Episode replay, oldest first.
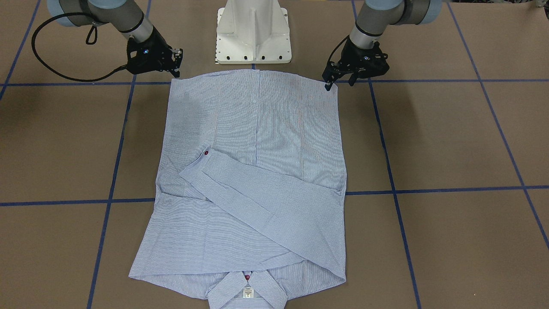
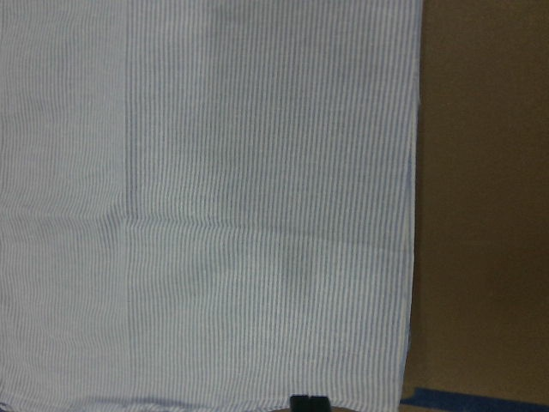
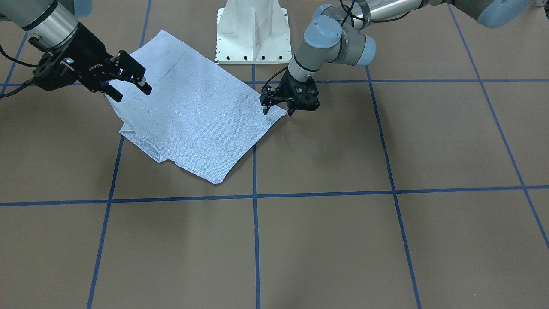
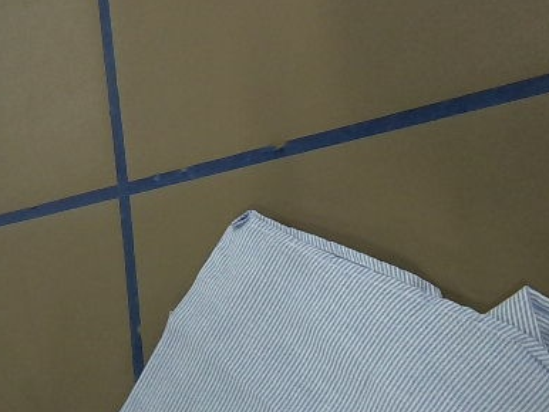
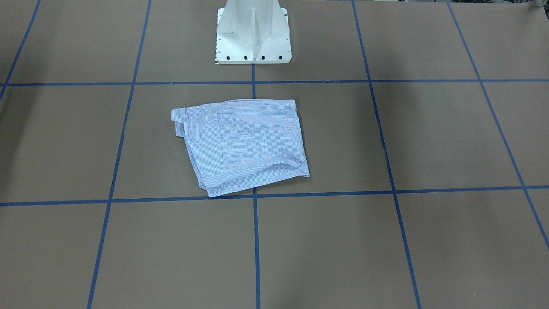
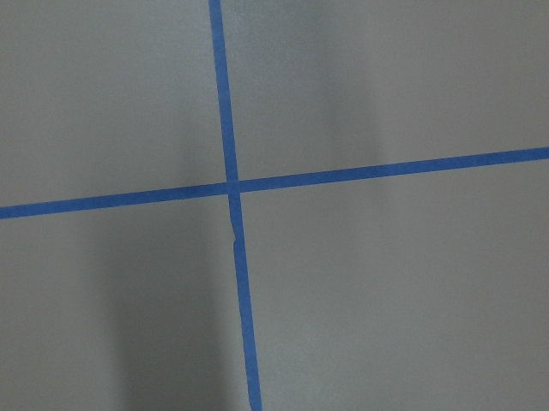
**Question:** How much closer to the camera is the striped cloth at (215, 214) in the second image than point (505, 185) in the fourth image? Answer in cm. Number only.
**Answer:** 13.8

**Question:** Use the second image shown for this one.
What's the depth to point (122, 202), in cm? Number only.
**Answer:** 23.3

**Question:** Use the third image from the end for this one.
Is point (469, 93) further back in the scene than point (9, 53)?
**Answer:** no

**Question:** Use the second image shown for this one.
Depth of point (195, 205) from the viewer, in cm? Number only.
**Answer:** 22.1

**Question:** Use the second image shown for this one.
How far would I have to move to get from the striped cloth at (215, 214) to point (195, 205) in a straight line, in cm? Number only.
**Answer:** 1.3

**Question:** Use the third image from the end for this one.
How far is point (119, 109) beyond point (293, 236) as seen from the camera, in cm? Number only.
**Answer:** 9.5

